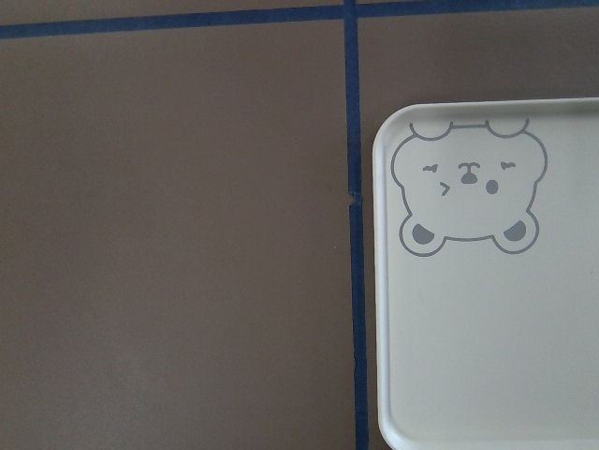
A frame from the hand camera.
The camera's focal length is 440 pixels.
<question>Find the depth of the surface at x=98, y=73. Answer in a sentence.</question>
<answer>I'd estimate 0.329 m.</answer>
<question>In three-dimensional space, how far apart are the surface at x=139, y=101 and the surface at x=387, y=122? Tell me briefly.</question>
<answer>Roughly 0.186 m.</answer>
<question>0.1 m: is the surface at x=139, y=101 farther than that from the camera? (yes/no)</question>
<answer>yes</answer>
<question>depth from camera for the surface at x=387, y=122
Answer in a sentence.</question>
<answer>It's roughly 0.311 m from the lens.</answer>
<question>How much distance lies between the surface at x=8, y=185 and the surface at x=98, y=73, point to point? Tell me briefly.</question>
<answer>Estimated: 0.113 m.</answer>
